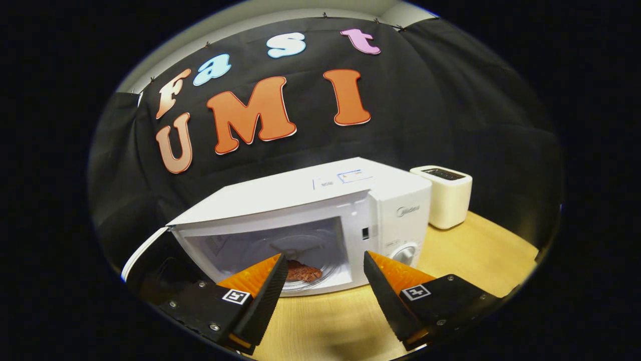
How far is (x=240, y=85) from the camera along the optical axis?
491 millimetres

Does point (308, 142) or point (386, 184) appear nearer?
point (386, 184)

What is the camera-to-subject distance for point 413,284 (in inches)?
2.95

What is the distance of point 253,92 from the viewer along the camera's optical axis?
0.51m

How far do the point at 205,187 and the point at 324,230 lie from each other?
0.61 m

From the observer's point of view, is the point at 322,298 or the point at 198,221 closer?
the point at 198,221

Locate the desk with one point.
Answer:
[465, 260]

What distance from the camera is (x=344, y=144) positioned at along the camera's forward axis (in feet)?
2.10

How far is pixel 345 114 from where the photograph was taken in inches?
23.78

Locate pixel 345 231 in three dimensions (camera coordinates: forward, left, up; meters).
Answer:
(0.211, -0.032, -0.074)

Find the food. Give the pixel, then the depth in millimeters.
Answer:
(303, 272), 294 millimeters

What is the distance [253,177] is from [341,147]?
1.303 feet

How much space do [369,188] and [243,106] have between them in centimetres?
61.7

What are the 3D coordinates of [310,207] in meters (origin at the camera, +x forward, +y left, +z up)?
(0.198, 0.014, -0.033)

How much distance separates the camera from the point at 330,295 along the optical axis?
25.9cm

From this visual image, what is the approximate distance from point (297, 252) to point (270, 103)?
2.000 ft

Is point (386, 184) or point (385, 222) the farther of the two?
point (386, 184)

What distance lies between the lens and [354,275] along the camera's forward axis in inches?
9.46

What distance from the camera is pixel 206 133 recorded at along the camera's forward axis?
527 millimetres
